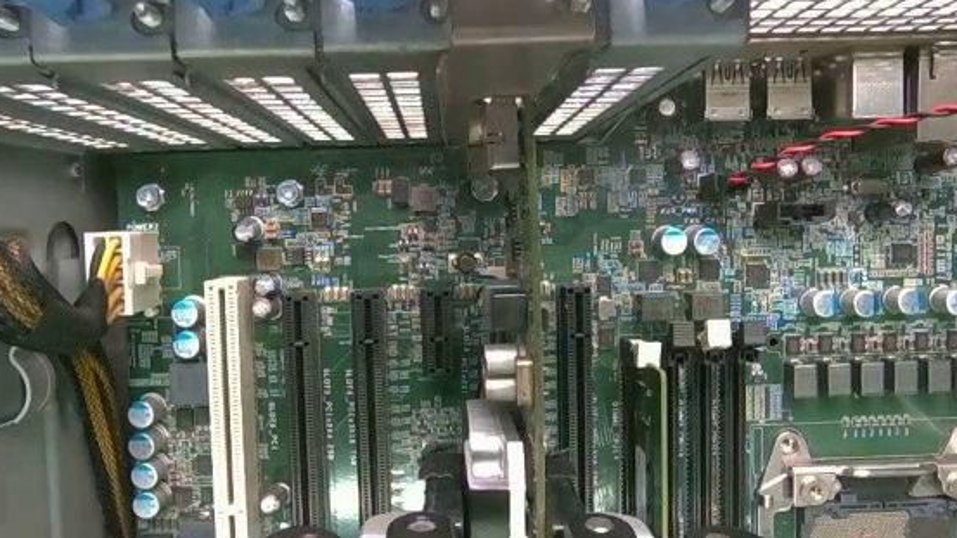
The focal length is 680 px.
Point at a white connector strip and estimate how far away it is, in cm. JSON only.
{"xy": [229, 333], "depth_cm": 19.4}
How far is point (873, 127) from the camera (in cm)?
18.4
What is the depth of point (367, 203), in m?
0.206
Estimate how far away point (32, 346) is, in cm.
14.3
